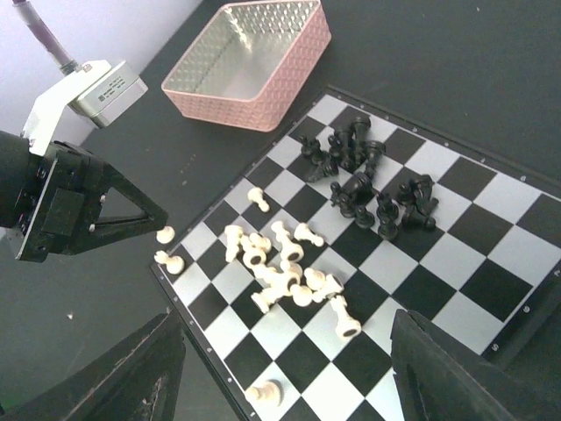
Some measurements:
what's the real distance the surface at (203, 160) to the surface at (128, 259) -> 14.7 centimetres
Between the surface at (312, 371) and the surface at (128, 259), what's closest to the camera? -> the surface at (312, 371)
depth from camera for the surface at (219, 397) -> 27.7 centimetres
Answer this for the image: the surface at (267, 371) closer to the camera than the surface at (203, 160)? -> yep
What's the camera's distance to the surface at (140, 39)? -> 66.0 centimetres
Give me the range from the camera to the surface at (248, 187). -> 35.4 centimetres
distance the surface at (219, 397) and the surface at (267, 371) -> 5.4 centimetres
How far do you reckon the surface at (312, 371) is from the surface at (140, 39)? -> 67.6 centimetres
